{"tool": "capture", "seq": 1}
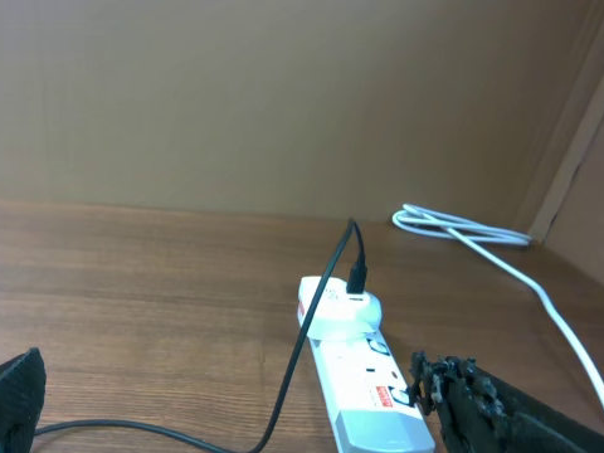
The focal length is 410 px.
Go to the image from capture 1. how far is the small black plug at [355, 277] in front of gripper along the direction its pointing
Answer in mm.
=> 234
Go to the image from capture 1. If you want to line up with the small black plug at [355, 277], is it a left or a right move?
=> right
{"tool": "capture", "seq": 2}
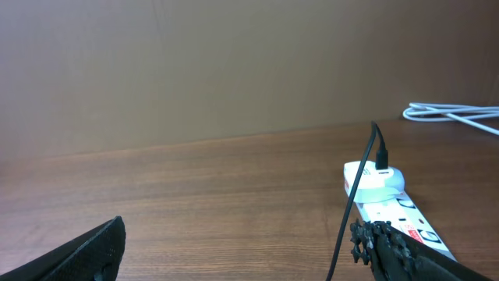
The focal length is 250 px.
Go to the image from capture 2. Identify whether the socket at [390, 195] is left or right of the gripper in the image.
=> right
